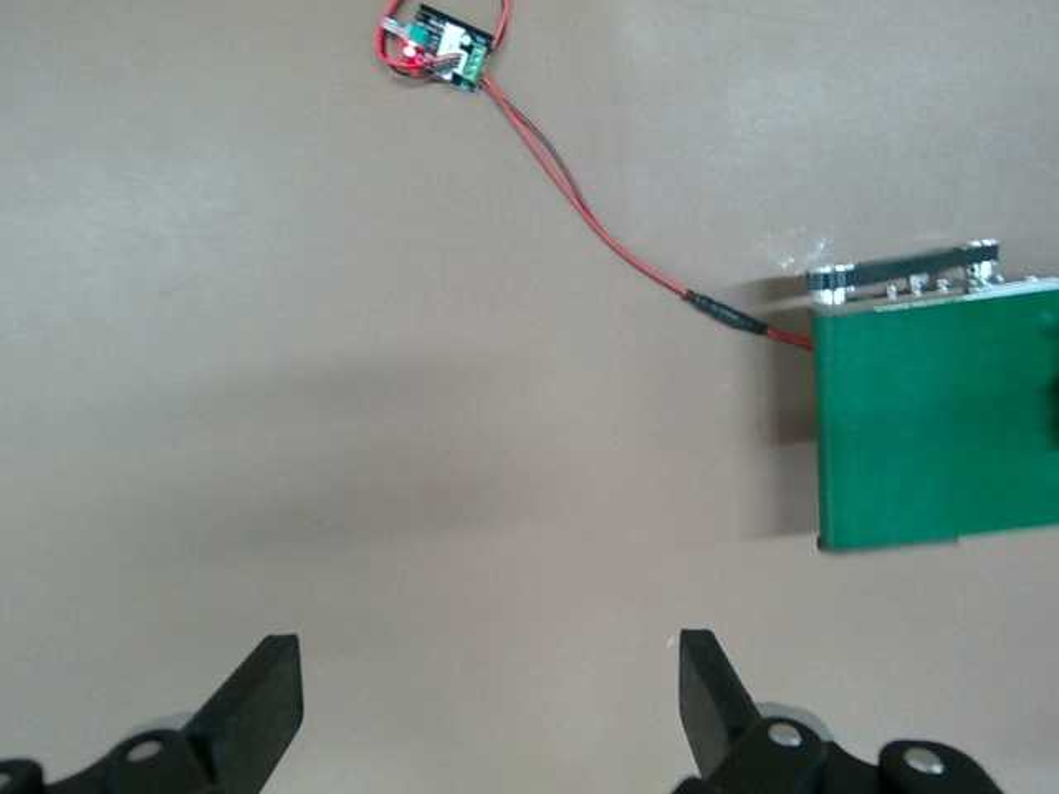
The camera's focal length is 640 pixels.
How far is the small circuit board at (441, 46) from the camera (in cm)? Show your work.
Physical size ≈ 4.9 cm
Edges: (409, 32), (483, 65)
Size in the image = sqrt((483 - 409)^2 + (65 - 32)^2) = 81 px
Depth = focal length * physical size / size in the image = 640 * 4.9 / 81 = 38.7 cm
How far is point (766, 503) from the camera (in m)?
0.467
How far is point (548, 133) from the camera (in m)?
0.409
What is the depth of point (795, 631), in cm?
49.3
